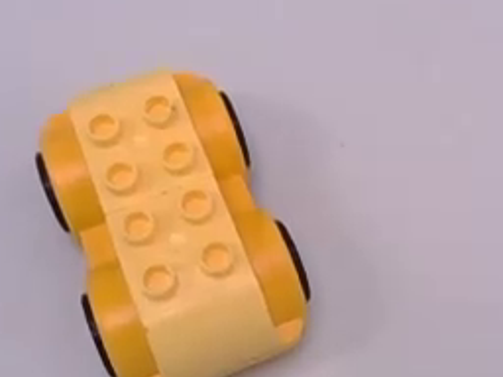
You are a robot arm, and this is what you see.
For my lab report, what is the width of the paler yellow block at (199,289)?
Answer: Somewhere near 5.0 cm.
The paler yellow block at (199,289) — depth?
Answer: Depth: 19.8 cm.
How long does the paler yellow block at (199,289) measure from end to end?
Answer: Somewhere around 8.8 cm.
